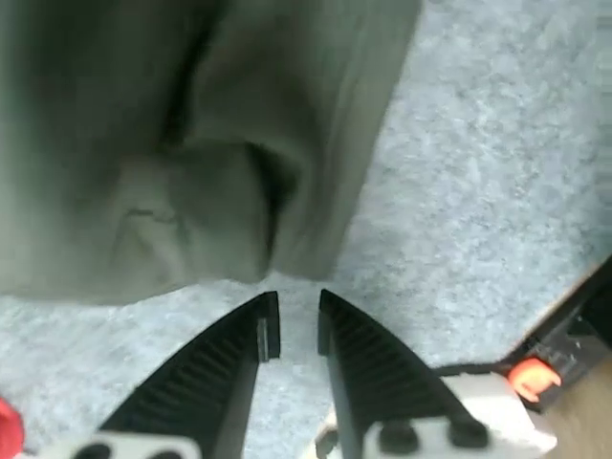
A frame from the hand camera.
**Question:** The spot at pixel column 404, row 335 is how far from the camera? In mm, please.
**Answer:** The distance between the lens and the spot at pixel column 404, row 335 is 192 mm.

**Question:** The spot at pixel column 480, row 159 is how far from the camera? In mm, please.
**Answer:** The distance between the lens and the spot at pixel column 480, row 159 is 158 mm.

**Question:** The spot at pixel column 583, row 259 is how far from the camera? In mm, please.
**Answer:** The distance between the lens and the spot at pixel column 583, row 259 is 181 mm.

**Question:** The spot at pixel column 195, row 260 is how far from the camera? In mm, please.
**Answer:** The distance between the lens and the spot at pixel column 195, row 260 is 150 mm.

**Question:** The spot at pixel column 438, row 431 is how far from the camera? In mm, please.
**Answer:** The distance between the lens and the spot at pixel column 438, row 431 is 75 mm.

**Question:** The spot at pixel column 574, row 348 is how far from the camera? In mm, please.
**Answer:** The distance between the lens and the spot at pixel column 574, row 348 is 201 mm.

